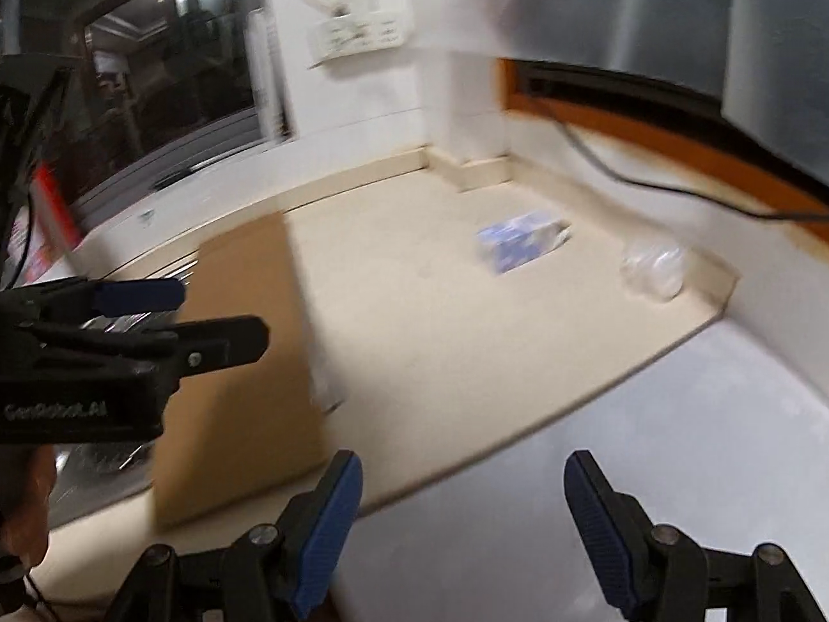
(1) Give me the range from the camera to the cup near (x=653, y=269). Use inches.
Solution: about 12.9 inches
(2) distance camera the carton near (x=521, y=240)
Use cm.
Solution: about 38.2 centimetres
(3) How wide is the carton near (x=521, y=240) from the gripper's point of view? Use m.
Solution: about 0.049 metres
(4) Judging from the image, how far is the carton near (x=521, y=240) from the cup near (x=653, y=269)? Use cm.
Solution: about 13.4 centimetres
